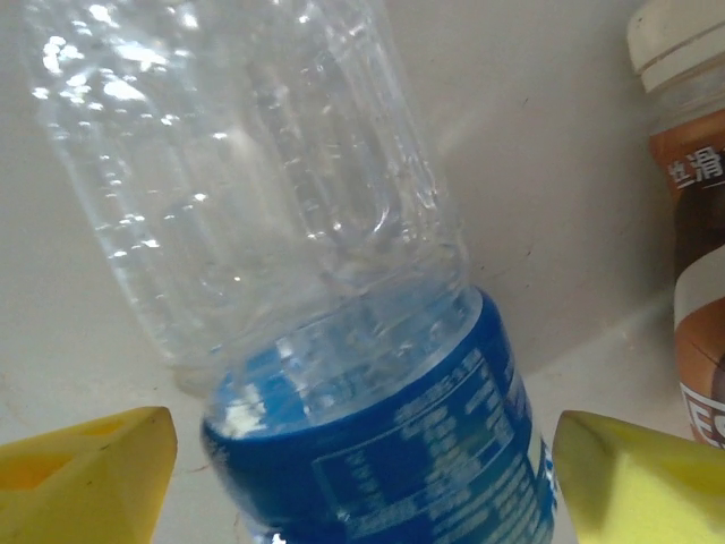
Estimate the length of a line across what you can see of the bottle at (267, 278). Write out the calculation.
Actual size ≈ 9.0 cm
Edge pixels: (146, 324), (453, 209)
Apparent size = sqrt((453 - 146)^2 + (324 - 209)^2) = 328 px
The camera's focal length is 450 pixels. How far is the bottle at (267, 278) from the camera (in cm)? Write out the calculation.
Distance = focal length * actual size / apparent size = 450 * 9.0 / 328 = 12.3 cm
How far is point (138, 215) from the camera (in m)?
0.118
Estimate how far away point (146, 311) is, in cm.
12.3
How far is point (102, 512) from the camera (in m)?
0.070
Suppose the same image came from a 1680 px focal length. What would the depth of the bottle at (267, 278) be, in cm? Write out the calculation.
Distance = focal length * actual size / apparent size = 1680 * 9.0 / 328 = 46.1 cm
